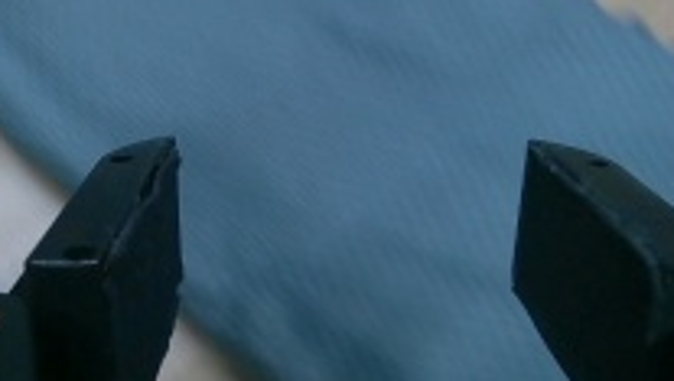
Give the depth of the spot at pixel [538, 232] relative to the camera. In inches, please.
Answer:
3.8 in
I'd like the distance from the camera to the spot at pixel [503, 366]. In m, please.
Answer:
0.137 m
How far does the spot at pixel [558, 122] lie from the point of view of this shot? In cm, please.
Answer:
16.0 cm
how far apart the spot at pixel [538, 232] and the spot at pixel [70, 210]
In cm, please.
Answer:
6.0 cm
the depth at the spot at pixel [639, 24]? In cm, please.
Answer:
17.5 cm
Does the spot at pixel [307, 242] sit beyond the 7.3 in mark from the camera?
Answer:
no
